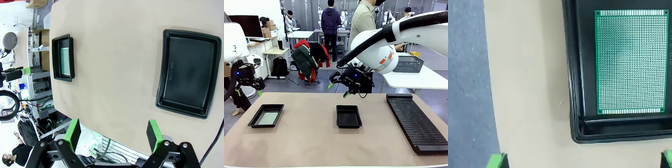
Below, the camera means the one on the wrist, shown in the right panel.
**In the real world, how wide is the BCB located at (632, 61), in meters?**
0.080 m

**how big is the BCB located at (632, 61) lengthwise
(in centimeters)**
Probably 11.9 cm.

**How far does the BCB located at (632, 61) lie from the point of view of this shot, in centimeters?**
About 30.9 cm.

